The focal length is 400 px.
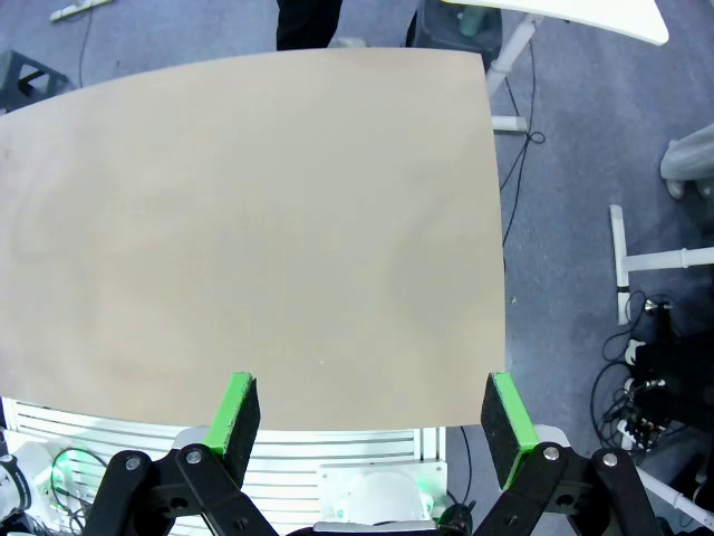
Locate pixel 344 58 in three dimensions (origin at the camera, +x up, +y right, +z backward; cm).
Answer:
(35.1, -2.2, -59.0)

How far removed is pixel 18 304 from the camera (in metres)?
0.569

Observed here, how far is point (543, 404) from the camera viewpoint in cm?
144.4

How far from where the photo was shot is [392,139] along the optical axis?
1.917 feet

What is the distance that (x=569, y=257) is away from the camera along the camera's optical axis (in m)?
1.461

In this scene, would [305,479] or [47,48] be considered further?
[47,48]

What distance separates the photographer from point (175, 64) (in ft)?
4.906

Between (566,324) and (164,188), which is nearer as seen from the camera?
(164,188)

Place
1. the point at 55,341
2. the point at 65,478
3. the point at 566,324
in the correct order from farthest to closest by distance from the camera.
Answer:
1. the point at 566,324
2. the point at 65,478
3. the point at 55,341

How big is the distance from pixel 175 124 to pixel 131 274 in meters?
0.252

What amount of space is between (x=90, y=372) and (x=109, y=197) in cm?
29.6

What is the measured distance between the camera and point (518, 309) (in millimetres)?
1455

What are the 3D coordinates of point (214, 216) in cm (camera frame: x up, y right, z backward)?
(9.0, -21.5, -57.8)

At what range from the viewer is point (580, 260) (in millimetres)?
1461

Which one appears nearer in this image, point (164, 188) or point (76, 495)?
point (164, 188)

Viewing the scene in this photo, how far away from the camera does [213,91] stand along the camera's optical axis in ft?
1.926

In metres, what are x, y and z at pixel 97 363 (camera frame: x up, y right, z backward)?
(-0.145, -0.433, -0.567)

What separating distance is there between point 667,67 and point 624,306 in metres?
1.378

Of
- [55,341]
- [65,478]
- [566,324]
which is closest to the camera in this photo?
[55,341]

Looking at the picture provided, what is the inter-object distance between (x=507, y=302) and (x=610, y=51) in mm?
1389

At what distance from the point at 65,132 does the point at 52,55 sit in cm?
172.3

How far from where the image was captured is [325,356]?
57.0cm

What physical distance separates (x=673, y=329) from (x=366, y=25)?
1839 millimetres
